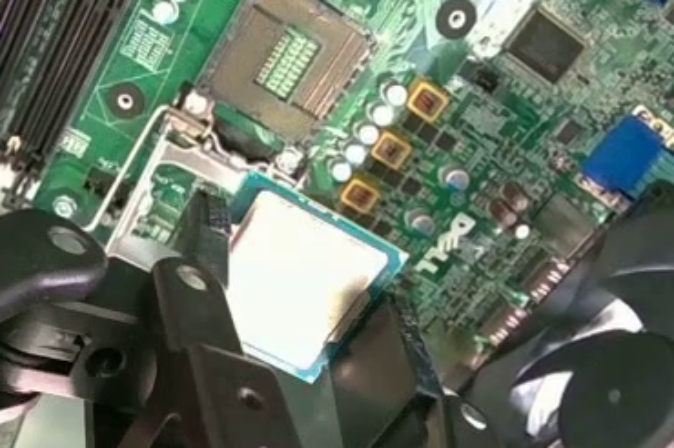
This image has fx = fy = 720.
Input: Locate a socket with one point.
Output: 286,61
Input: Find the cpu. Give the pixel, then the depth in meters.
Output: 297,277, 0.152 metres
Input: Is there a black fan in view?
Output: Yes.
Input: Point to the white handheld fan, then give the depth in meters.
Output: I don't see the white handheld fan anywhere in the frame.
